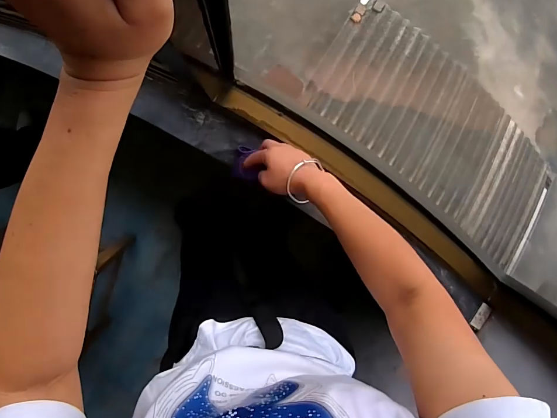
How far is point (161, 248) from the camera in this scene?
1372 millimetres

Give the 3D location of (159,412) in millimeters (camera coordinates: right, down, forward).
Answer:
(-98, 173, 261)

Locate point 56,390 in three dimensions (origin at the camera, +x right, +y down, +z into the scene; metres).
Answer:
(-0.140, 0.114, 0.177)

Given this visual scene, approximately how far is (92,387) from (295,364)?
139.0 cm

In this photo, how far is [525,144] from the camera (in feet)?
16.507

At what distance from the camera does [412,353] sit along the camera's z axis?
305 millimetres

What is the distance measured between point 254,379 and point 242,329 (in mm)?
121

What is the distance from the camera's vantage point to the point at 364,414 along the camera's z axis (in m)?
0.234

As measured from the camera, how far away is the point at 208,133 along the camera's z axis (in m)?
0.601

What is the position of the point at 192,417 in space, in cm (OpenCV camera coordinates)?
(-7.2, 18.4, 27.5)

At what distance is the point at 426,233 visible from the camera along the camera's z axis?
2.103 feet

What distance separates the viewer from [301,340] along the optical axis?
1.564 ft

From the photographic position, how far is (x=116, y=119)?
17.4cm

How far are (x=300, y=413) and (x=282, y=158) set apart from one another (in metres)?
0.348

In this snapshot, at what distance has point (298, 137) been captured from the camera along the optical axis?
598mm
